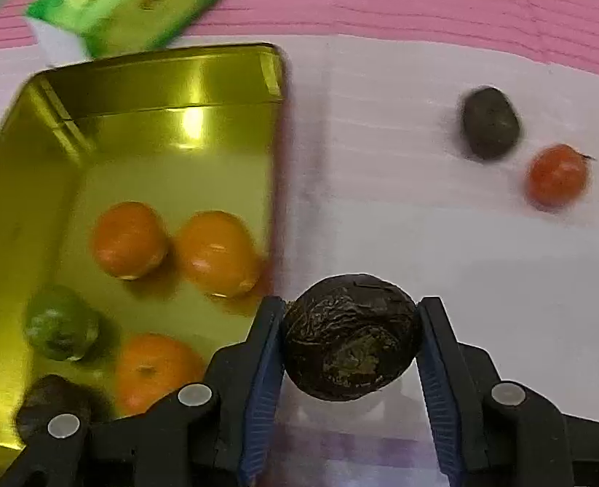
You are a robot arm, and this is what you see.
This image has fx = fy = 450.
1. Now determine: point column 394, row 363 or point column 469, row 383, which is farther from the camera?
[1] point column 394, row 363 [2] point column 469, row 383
[1] point column 394, row 363
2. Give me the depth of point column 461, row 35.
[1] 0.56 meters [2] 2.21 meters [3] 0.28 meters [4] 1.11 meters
[3] 0.28 meters
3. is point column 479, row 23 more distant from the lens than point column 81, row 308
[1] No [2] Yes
[2] Yes
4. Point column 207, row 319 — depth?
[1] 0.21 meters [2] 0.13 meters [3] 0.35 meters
[1] 0.21 meters
